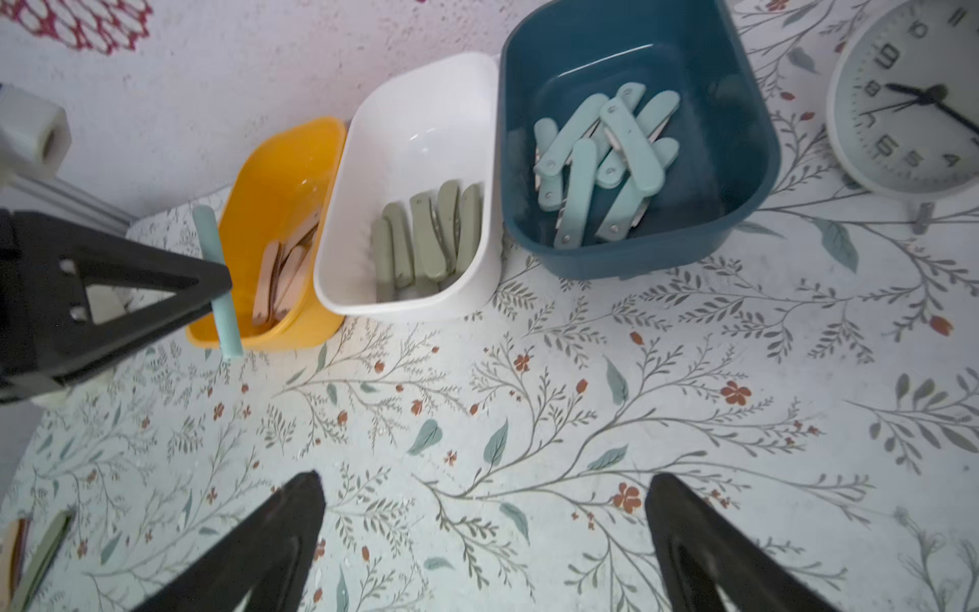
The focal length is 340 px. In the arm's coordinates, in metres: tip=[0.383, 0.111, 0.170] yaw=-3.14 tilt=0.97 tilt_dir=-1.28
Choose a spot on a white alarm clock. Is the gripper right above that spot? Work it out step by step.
White alarm clock: pixel (882, 73)
Spot straight below the gripper: (577, 484)
Error right in the image ≈ 0.202 m
Error up in the image ≈ 0.199 m
Image right, in the arm's axes = (cos(yaw), sin(yaw)) = (cos(-3.14), sin(-3.14)) = (-1.000, -0.002)
Image up, in the arm's axes = (-sin(yaw), cos(yaw)) = (0.002, -1.000)
Move = error right × image right + error up × image up = 0.202 × (-1.000, -0.002) + 0.199 × (0.002, -1.000) = (-0.202, -0.199) m
Goal = tip + move = (0.383, 0.111) + (-0.202, -0.199) = (0.181, -0.088) m
Distance to move = √((-0.202)² + (-0.199)²) = 0.284 m
Lined up (within 0.02 m)? 0.284 ≥ 0.02, so no
